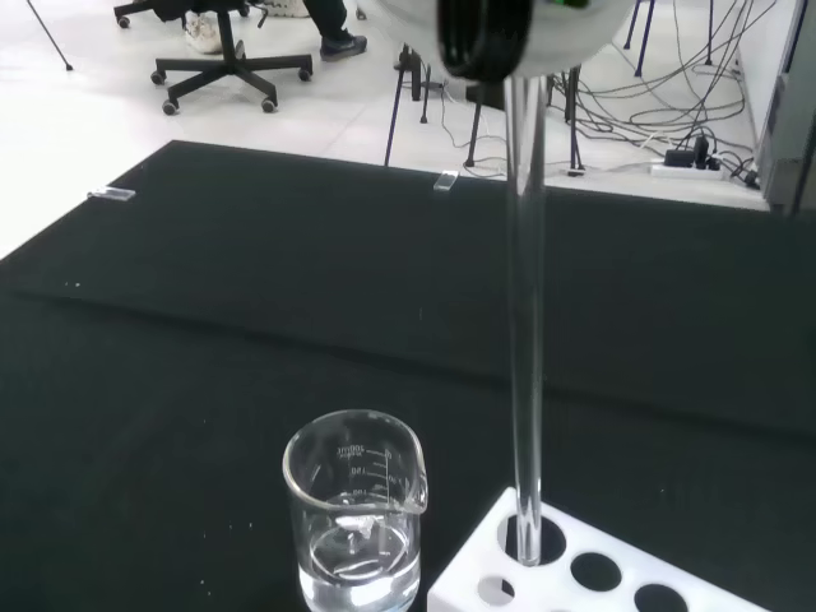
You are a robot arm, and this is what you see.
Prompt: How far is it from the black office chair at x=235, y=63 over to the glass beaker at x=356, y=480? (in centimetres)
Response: 300.7 centimeters

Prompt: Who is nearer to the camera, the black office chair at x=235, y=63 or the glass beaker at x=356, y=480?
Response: the glass beaker

